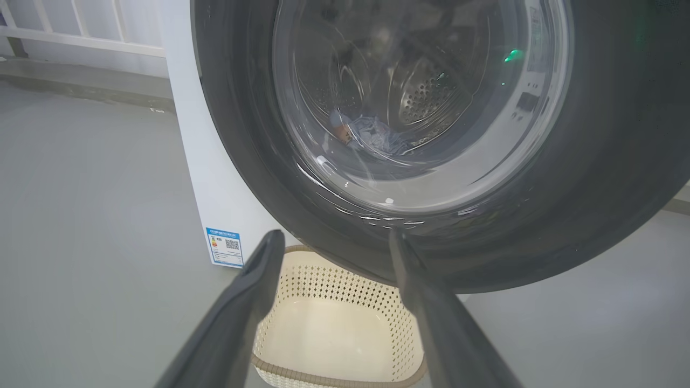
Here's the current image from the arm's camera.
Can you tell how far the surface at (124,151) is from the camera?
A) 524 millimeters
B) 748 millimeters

B

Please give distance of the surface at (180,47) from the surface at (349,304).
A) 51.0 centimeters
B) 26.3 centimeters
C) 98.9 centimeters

A

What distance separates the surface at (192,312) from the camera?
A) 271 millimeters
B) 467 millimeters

B

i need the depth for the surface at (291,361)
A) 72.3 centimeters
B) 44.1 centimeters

B

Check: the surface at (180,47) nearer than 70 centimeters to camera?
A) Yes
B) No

A

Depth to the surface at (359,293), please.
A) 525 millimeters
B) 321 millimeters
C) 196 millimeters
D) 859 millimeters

A

